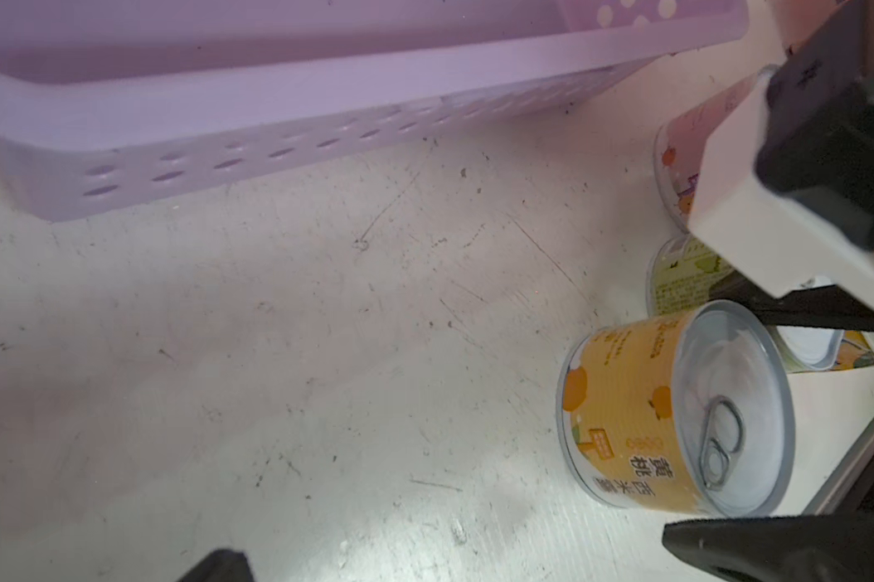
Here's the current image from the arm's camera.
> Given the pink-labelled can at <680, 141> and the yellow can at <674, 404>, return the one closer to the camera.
The yellow can.
